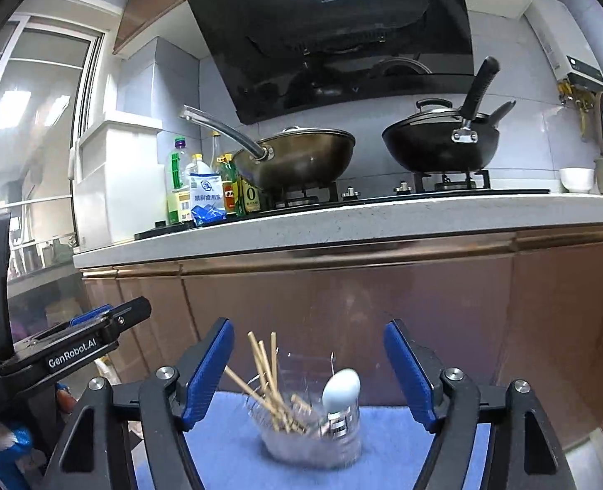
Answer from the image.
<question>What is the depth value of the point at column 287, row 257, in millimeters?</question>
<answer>approximately 362 mm</answer>
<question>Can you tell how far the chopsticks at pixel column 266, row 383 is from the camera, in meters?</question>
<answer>approximately 0.303 m</answer>
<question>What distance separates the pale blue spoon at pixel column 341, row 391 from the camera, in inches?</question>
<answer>approximately 8.7 in</answer>
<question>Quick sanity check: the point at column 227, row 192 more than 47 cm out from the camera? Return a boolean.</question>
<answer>true</answer>
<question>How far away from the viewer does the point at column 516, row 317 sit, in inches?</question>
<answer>approximately 10.8 in</answer>
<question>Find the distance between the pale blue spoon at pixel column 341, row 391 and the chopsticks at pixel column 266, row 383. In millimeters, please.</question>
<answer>approximately 125 mm</answer>
